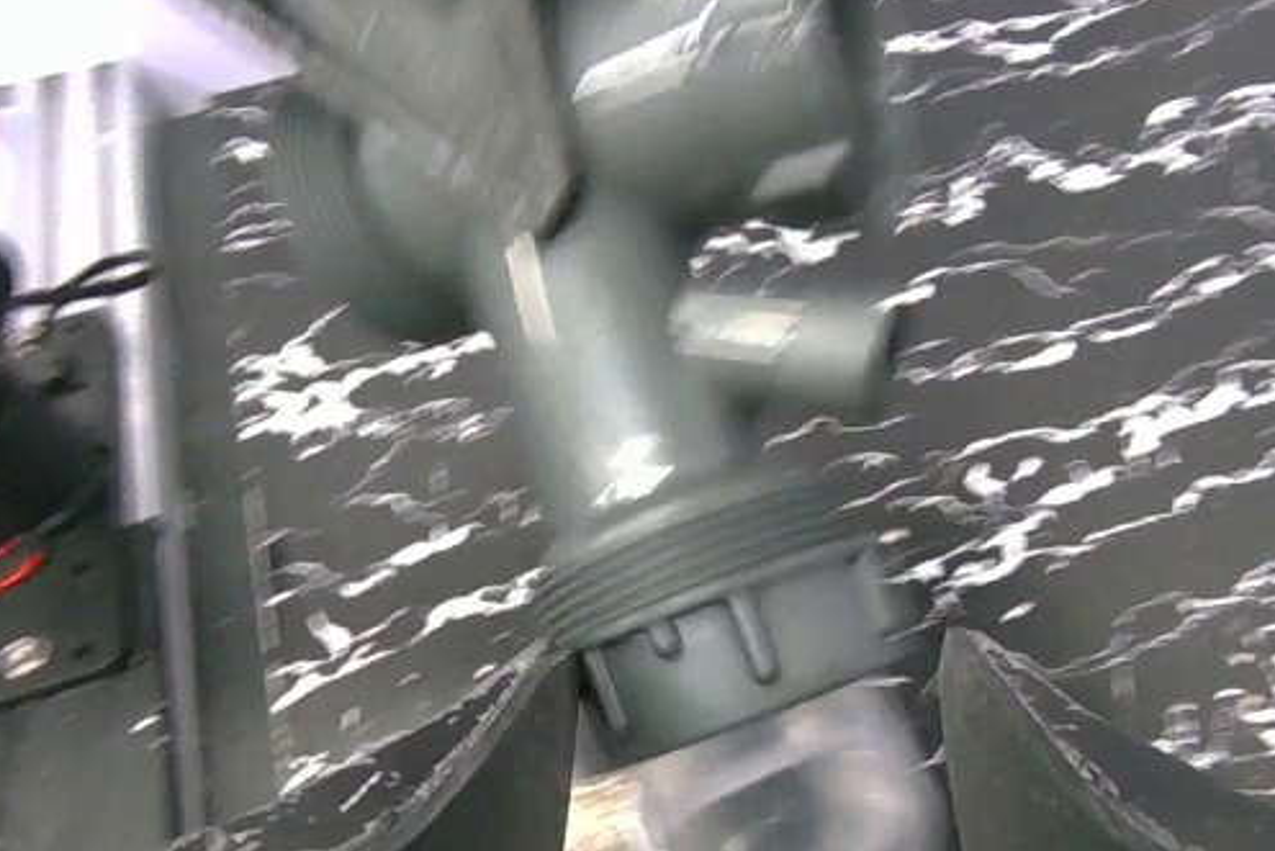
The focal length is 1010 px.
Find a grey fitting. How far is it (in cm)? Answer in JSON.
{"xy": [821, 356], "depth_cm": 15.6}
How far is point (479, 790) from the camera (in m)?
0.100
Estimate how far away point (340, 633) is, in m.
0.410
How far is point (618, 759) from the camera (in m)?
0.147
